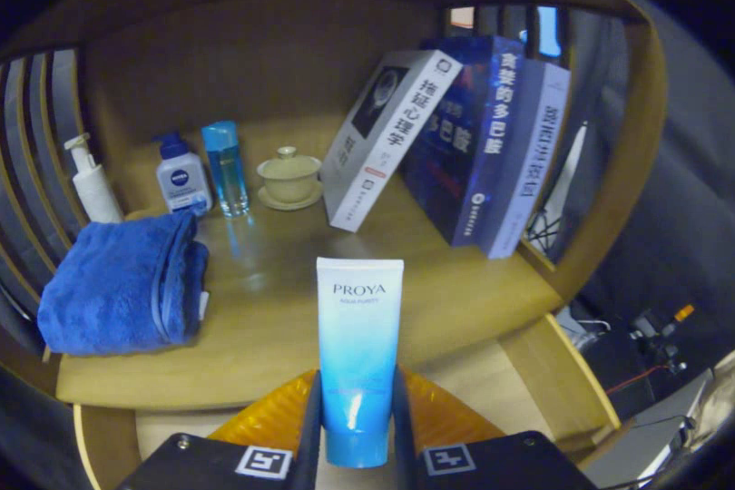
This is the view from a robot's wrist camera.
Estimate the small blue tube @ x=359, y=284's real width, not how big it looks in the image. [mm] Tell me briefly. Answer: Somewhere near 34 millimeters.
I need to know which of the blue cap @ x=219, y=132 and the small blue tube @ x=359, y=284 is farther from the camera. Answer in a sentence. Answer: The blue cap is further.
